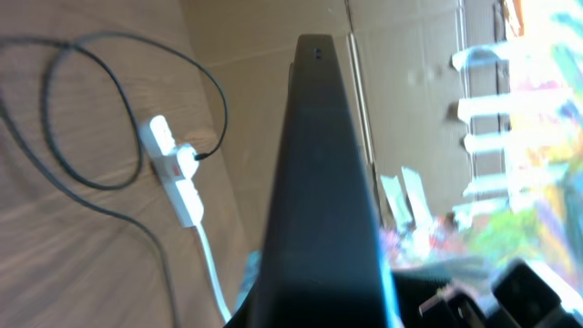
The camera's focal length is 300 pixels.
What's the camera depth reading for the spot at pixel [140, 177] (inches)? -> 17.3 inches
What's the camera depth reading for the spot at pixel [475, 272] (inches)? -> 40.7 inches
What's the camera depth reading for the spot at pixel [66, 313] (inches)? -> 10.8 inches
